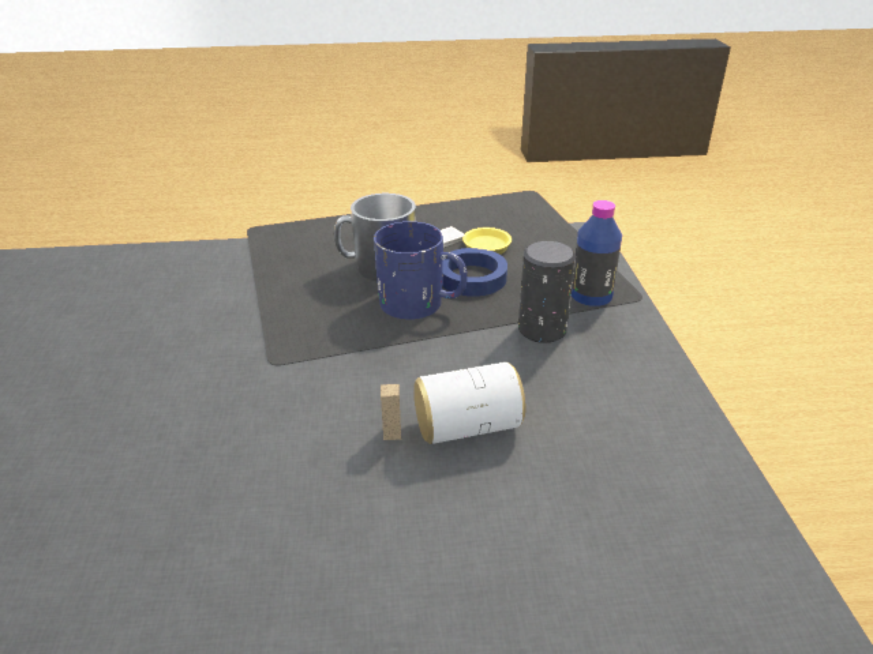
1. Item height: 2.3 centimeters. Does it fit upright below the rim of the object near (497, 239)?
Nope.
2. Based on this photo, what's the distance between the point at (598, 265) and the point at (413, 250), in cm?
26.2
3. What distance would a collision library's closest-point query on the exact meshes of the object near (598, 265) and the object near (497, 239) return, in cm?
14.0
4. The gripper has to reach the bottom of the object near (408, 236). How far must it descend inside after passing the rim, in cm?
10.3
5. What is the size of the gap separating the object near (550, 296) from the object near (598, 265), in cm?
6.0
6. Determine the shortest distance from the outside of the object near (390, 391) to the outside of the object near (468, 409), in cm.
1.9
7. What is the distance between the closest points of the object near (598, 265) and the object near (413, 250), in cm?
16.1
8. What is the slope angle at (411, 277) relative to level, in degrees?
89
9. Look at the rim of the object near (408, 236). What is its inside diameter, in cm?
9.0
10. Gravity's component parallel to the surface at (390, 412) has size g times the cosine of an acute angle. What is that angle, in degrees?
0
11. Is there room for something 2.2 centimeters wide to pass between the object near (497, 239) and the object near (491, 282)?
Nope.
